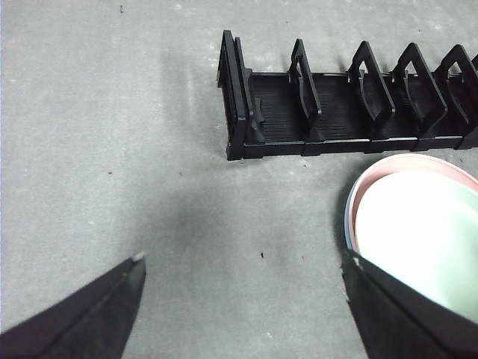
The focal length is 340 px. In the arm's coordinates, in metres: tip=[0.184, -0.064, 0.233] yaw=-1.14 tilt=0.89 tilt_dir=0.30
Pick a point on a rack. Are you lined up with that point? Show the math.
Rack: at (297, 111)
Where the gripper would land if lowered vertically: (209, 331)
Error right in the picture ≈ 0.096 m
Error up in the picture ≈ 0.251 m
Picture right, in the arm's axes = (cos(yaw), sin(yaw)) = (cos(-1.14), sin(-1.14)) = (0.418, -0.909)
Picture up, in the arm's axes = (-sin(yaw), cos(yaw)) = (0.909, 0.418)
Move = error right × picture right + error up × picture up = 0.096 × (0.418, -0.909) + 0.251 × (0.909, 0.418) = (0.268, 0.018) m
New position = tip + move = (0.184, -0.064) + (0.268, 0.018) = (0.452, -0.046) m
Distance to move = √(0.268² + 0.018²) = 0.269 m
Lined up (within 0.02 m)? 0.269 ≥ 0.02, so no
